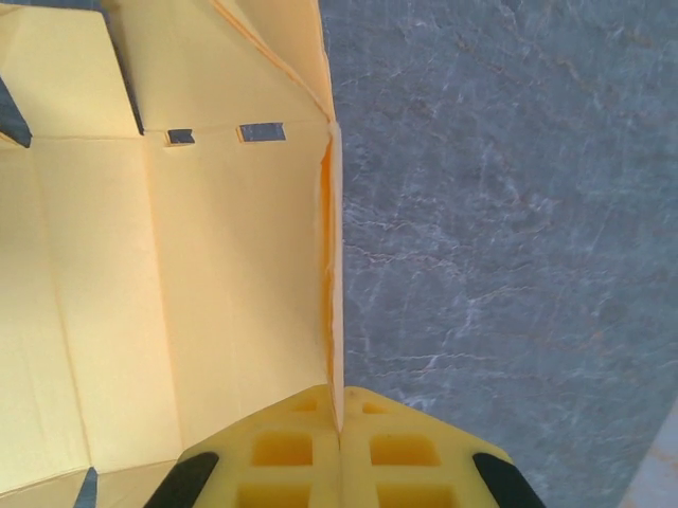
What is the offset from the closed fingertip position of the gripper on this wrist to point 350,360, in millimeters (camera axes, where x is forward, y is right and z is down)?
(144, 4, 28)

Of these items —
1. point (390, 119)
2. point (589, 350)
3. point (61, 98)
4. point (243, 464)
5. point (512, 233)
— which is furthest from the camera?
point (589, 350)

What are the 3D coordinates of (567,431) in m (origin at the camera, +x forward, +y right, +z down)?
(0.363, 0.198, 0.160)

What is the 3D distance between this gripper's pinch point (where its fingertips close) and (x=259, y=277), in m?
0.099

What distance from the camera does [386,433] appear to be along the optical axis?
0.071 metres

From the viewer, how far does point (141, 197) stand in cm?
16.5

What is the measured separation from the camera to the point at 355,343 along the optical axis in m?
0.237

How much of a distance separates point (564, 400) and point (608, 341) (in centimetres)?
6.7

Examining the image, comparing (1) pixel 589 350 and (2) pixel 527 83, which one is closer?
(2) pixel 527 83

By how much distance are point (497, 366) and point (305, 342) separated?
0.174 metres

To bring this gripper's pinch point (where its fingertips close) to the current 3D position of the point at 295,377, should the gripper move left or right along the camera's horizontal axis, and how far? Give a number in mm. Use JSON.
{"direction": "left", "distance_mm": 23}

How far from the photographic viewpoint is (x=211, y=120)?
0.538 feet

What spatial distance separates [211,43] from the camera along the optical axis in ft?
0.510

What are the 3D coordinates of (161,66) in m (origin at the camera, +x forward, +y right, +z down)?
(0.153, -0.068, -0.069)

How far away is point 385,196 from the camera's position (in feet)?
0.732

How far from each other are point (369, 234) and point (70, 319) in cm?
14.2

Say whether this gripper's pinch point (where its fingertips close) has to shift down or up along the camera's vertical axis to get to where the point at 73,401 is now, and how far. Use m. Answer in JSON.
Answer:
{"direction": "down", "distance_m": 0.029}

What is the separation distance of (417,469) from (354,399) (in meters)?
0.026

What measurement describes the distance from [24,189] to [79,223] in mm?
21

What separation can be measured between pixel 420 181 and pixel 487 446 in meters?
0.181

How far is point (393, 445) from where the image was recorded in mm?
72

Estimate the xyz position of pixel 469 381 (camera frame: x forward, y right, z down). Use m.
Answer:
(0.289, 0.089, 0.092)

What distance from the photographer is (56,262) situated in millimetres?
160

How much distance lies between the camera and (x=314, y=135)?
0.175 meters

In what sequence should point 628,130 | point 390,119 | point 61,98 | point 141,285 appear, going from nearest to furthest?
point 61,98 < point 141,285 < point 390,119 < point 628,130

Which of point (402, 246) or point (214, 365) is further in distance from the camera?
point (402, 246)
